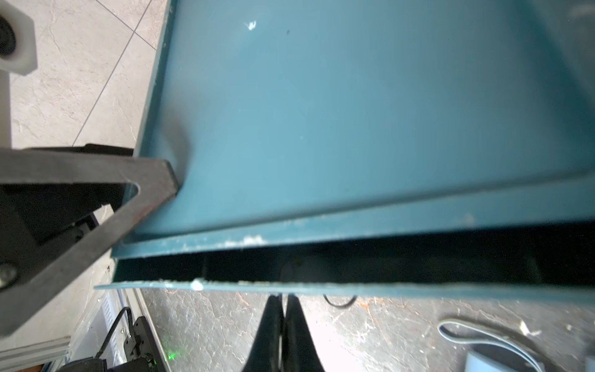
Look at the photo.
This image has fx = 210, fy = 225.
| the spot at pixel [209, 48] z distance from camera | 120 mm |
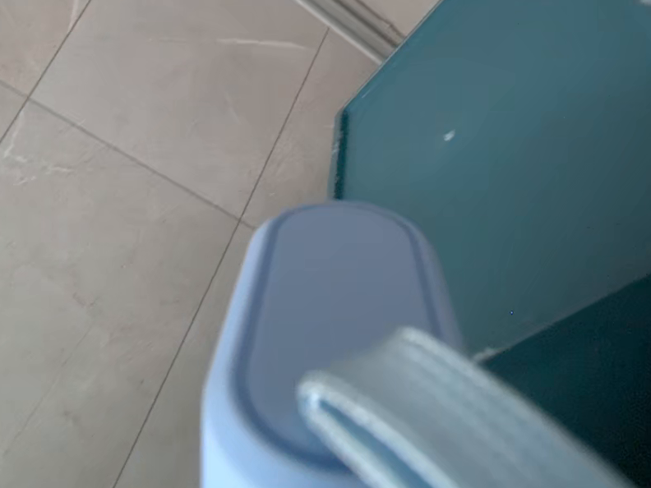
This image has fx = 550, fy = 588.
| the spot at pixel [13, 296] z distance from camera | 548 mm |
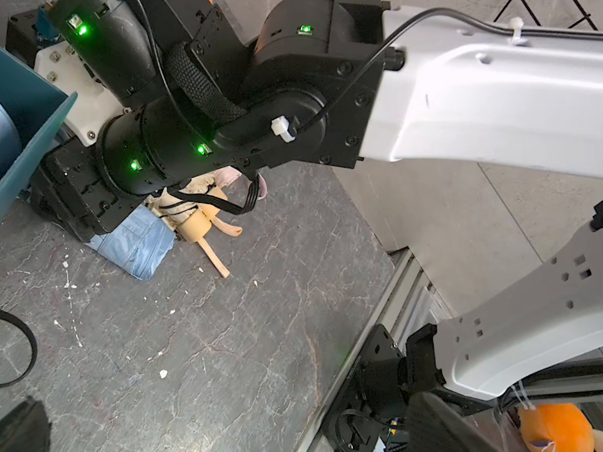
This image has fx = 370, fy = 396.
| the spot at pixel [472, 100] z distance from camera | 190 mm |
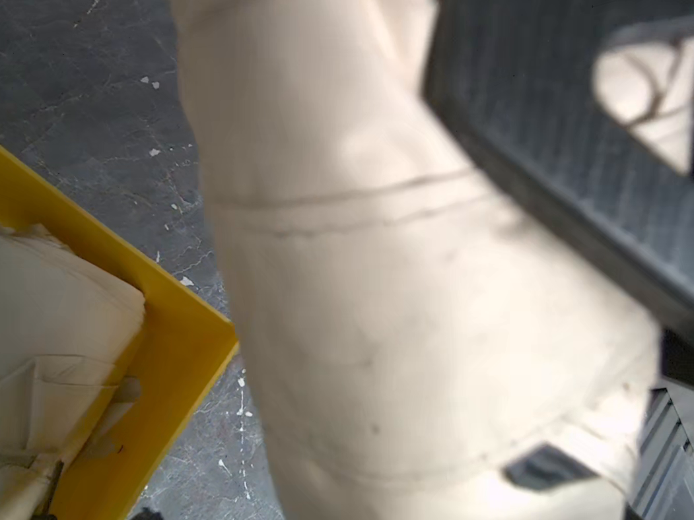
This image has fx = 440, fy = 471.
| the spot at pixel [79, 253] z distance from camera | 188 mm |
